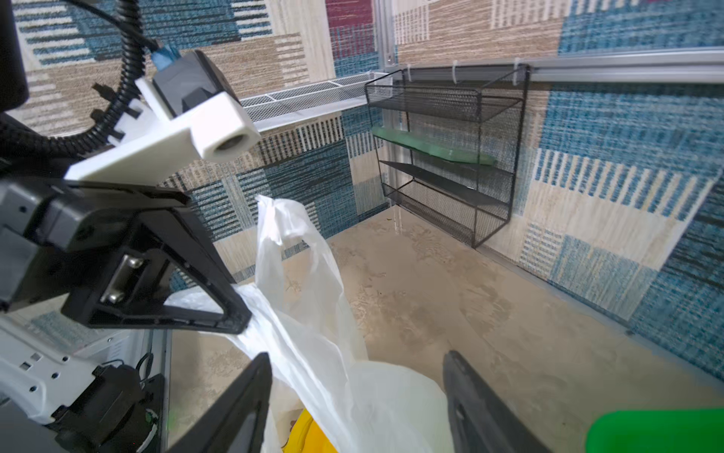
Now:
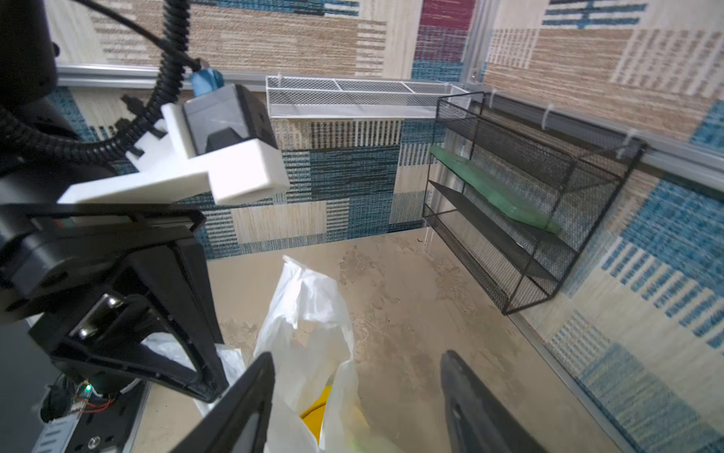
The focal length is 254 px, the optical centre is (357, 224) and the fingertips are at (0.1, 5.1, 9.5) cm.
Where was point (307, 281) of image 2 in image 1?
[278, 206]
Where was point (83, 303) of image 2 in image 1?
[106, 269]
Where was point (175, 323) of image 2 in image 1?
[192, 269]
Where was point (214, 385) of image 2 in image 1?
[239, 316]
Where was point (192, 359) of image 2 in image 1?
[215, 298]
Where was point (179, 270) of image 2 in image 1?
[183, 229]
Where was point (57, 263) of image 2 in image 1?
[86, 215]
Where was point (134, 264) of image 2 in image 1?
[144, 222]
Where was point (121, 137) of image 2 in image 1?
[101, 123]
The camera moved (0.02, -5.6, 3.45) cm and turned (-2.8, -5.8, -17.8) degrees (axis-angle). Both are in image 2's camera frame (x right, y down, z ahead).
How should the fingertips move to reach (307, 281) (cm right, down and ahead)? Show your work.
Same point in image 1: (278, 206)
Lens distortion: small
Corrected for the turn = (278, 206) rotated by (2.8, 5.8, 17.8) degrees = (316, 175)
Parallax in y = 175 - 281 = -106 px
Pixels from centre = 175 - 224 = -49 px
Depth = (focal length * move down - pixels from centre * move ahead) / parallax = (254 * (-5.6) - (-49) * 3.45) / (-106) = (-1422.4 - (-169.05)) / (-106) = -1253.35 / (-106) = 11.8 cm
Right of the camera: about -2.4 cm
Down from the camera: about 2.4 cm
Offset = (right, down, depth) - fingertips = (-2.4, 2.4, 11.8) - (0.1, 5.1, 9.5) = (-2.5, -2.7, 2.3) cm
Would closing now pinch that exact spot? no
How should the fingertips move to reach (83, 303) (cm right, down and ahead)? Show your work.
Same point in image 1: (106, 269)
Lens distortion: small
Corrected for the turn = (106, 269) rotated by (2.8, 5.8, 17.8) degrees = (152, 185)
Parallax in y = 185 - 303 = -118 px
Pixels from centre = 185 - 224 = -39 px
Depth = (focal length * move down - pixels from centre * move ahead) / parallax = (254 * (-5.6) - (-39) * 3.45) / (-118) = (-1422.4 - (-134.55)) / (-118) = -1287.85 / (-118) = 10.9 cm
Right of the camera: about -11.8 cm
Down from the camera: about 3.2 cm
Offset = (right, down, depth) - fingertips = (-11.8, 3.2, 10.9) - (0.1, 5.1, 9.5) = (-11.9, -1.9, 1.4) cm
Would closing now pinch that exact spot? no
